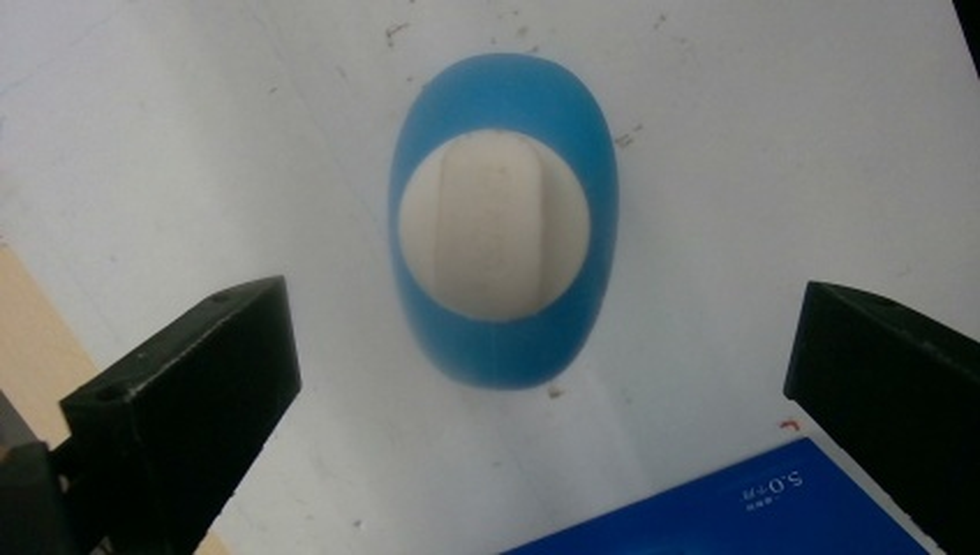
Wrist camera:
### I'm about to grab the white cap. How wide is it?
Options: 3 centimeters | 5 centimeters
3 centimeters

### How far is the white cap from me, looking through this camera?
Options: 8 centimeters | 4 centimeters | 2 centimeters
8 centimeters

